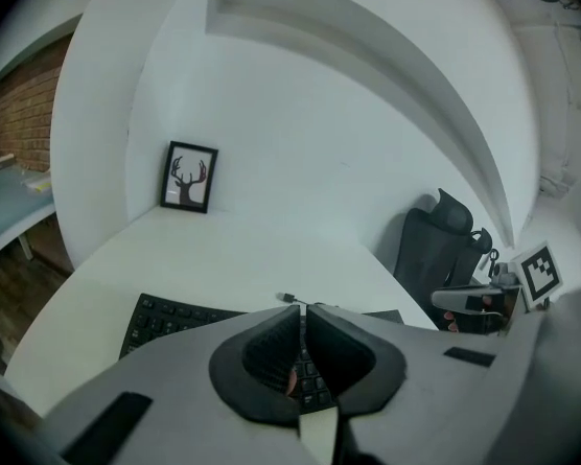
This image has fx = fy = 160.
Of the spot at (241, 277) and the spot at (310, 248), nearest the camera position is the spot at (241, 277).
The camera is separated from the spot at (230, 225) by 46.0 cm.
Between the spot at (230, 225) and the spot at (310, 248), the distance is 25.6 cm.
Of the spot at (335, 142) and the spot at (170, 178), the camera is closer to the spot at (170, 178).
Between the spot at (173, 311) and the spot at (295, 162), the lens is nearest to the spot at (173, 311).
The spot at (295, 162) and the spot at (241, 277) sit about 38.0 cm from each other.
